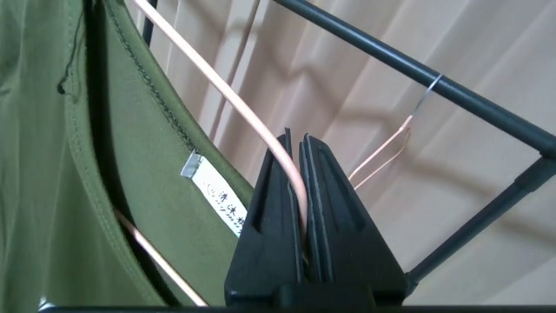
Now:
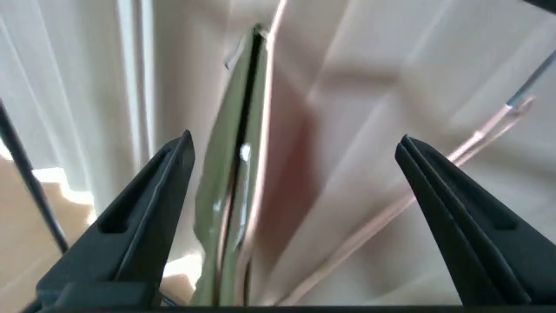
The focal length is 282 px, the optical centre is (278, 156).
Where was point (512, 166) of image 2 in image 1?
[449, 176]
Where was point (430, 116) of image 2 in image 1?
[400, 139]
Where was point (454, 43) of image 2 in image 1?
[412, 97]
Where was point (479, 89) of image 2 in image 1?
[427, 124]
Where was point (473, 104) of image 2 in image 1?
[424, 134]
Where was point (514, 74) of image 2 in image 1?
[444, 117]
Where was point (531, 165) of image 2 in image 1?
[460, 176]
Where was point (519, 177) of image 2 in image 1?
[454, 185]
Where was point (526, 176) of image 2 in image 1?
[458, 184]
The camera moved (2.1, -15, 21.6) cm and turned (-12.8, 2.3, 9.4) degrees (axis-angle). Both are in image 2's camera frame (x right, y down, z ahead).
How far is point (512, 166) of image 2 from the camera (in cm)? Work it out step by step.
Match in image 1: (449, 176)
Lens distortion: small
With the camera's turn undone = (449, 176) rotated by (12.8, -2.3, -9.4) degrees = (433, 86)
Parallax in y = 86 - 166 = -80 px
Pixels from centre = 86 - 156 = -70 px
Depth = (focal length * move down - pixels from centre * move ahead) / parallax = (282 * (-15) - (-70) * 21.6) / (-80) = (-4230 - (-1512)) / (-80) = -2718 / (-80) = 34.0 cm
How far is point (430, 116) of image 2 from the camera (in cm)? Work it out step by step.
Match in image 1: (400, 139)
Lens distortion: small
With the camera's turn undone = (400, 139) rotated by (12.8, -2.3, -9.4) degrees = (382, 55)
Parallax in y = 55 - 116 = -61 px
Pixels from centre = 55 - 156 = -101 px
Depth = (focal length * move down - pixels from centre * move ahead) / parallax = (282 * (-15) - (-101) * 21.6) / (-61) = (-4230 - (-2181.6)) / (-61) = -2048.4 / (-61) = 33.6 cm
